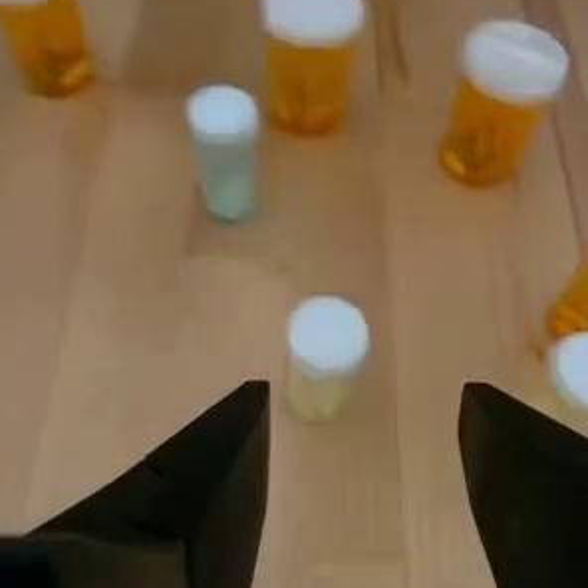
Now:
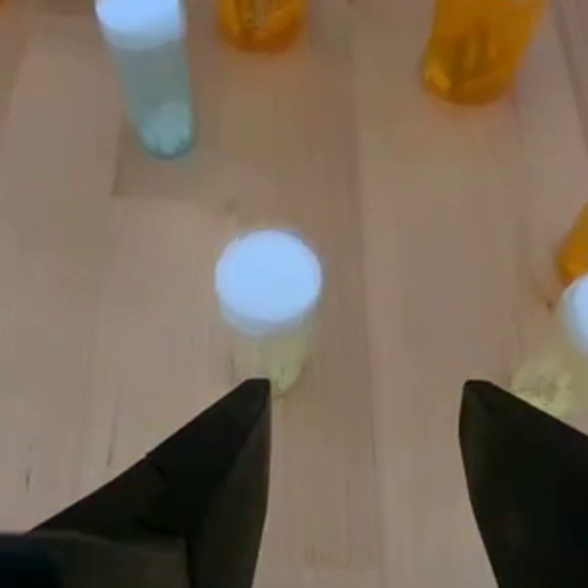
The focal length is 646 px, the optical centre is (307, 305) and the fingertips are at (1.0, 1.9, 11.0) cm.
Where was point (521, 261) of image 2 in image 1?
[520, 320]
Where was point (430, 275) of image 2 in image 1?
[444, 327]
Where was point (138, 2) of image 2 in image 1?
[223, 112]
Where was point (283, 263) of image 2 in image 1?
[325, 312]
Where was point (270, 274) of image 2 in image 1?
[315, 321]
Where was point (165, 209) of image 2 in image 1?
[230, 267]
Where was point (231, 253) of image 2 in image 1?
[284, 303]
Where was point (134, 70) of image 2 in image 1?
[211, 156]
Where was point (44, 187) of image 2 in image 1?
[130, 246]
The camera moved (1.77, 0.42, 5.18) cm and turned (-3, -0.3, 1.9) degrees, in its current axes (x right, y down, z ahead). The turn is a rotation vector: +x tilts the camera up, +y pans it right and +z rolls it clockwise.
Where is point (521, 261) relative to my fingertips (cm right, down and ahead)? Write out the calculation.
Same point in image 1: (520, 320)
Lens distortion: small
Without the rotation = (520, 320) rotated by (3, 0.3, -1.9) degrees = (524, 279)
Shift in y = 279 - 261 = 18 px
Pixels from centre = 279 - 305 = -26 px
Depth = (focal length × move down - pixels from centre × move ahead) / shift = (646 × 0.42 - (-26) × 5.18) / 18 = (271.32 - (-134.68)) / 18 = 406 / 18 = 22.6 cm
Right of the camera = (x - centre x) × depth / focal length = (521 - 307) × 22.6 / 646 = 7.5 cm
Down from the camera = (y - centre y) × depth / focal length = (261 - 305) × 22.6 / 646 = -1.5 cm
From the fingertips = (right, down, depth) - fingertips = (7.5, -1.5, 22.6) - (1.0, 1.9, 11.0) = (6.5, -3.4, 11.6) cm
Between the fingers? no
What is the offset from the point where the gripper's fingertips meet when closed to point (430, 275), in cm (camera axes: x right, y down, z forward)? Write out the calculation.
Same point in image 1: (444, 327)
Lens distortion: small
Without the rotation = (444, 327) rotated by (3, 0.3, -1.9) degrees = (448, 289)
Shift in x = 448 - 430 = 18 px
Pixels from centre = 448 - 307 = 141 px
Depth = (focal length × move right - pixels from centre × move ahead) / shift = (646 × 1.77 - 141 × 5.18) / 18 = (1143.42 - 730.38) / 18 = 413.04 / 18 = 22.9 cm
Right of the camera = (x - centre x) × depth / focal length = (430 - 307) × 22.9 / 646 = 4.4 cm
Down from the camera = (y - centre y) × depth / focal length = (275 - 305) × 22.9 / 646 = -1.1 cm
From the fingertips = (right, down, depth) - fingertips = (4.4, -1.1, 22.9) - (1.0, 1.9, 11.0) = (3.4, -3.0, 11.9) cm
Between the fingers? no
